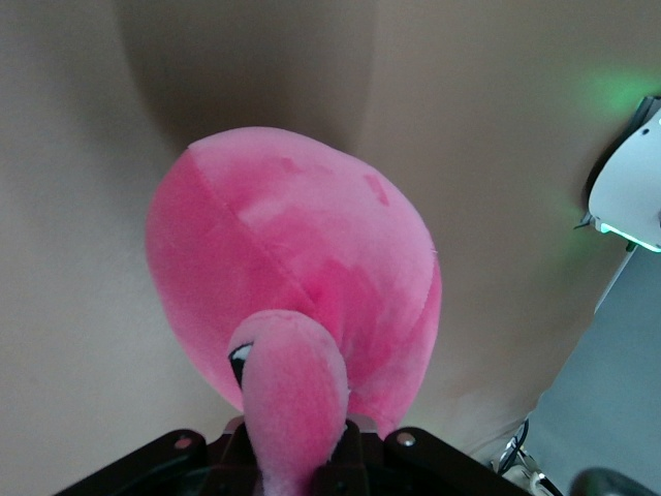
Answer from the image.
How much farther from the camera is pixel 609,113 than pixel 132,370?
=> about 8.0 cm
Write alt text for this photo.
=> A pink plush toy above a black gripper, seen from below against a pale ceiling.
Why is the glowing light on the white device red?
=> The glowing light on the white device is green, not red.
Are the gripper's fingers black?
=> Yes, the gripper's fingers at the bottom are black.
